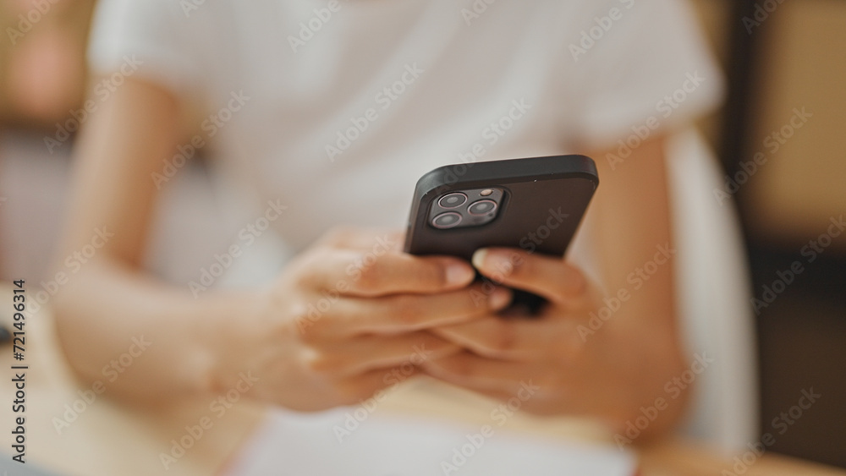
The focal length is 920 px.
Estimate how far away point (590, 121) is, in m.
0.558
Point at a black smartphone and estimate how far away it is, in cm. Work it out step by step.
Position in the image: (502, 209)
Edge pixels: (409, 222), (591, 195)
Size in the image = sqrt((591 - 409)^2 + (222 - 195)^2) = 184 px
Real size ≈ 7.6 cm
Distance = focal length * real size / size in the image = 920 * 7.6 / 184 = 38.0 cm
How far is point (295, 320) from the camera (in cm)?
42.9
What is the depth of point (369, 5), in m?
0.570
